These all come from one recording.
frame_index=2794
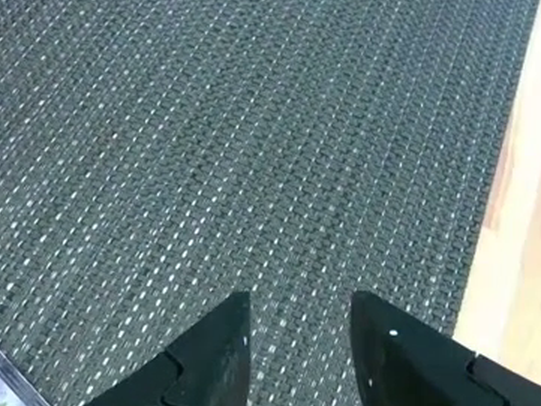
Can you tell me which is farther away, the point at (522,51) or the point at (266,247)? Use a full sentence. Checking the point at (522,51) against the point at (266,247), the farther from the camera turns out to be the point at (522,51).
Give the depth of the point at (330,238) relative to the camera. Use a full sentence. Relative to the camera, the point at (330,238) sits at a depth of 207 mm.
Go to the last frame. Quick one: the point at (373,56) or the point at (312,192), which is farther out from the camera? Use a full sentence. Between the point at (312,192) and the point at (373,56), the one lying at greater depth is the point at (373,56).
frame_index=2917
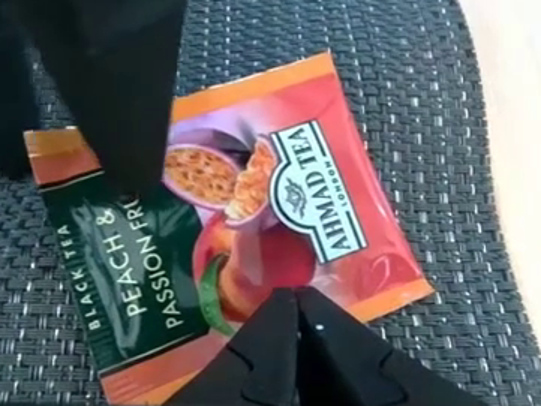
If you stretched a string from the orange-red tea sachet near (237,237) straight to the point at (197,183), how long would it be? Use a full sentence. The vector from the orange-red tea sachet near (237,237) to the point at (197,183) has a length of 16 mm.
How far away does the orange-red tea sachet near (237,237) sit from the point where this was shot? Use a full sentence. In this image, the depth of the orange-red tea sachet near (237,237) is roughly 115 mm.
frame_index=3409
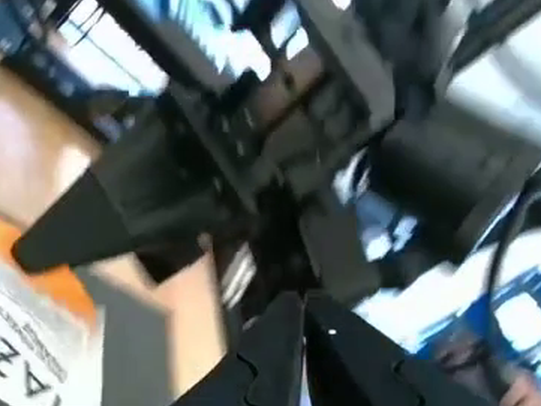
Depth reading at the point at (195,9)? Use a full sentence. The camera sees the point at (195,9) at a depth of 1057 mm.
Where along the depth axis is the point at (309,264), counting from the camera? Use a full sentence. In camera coordinates, the point at (309,264) has a depth of 206 mm.
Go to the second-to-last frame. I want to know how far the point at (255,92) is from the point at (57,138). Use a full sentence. The Euclidean distance from the point at (255,92) to the point at (57,138) measures 51 mm.
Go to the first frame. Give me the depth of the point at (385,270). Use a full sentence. The point at (385,270) appears at a camera distance of 206 mm.
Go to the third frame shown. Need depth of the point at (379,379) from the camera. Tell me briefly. The point at (379,379) is at a depth of 66 mm.
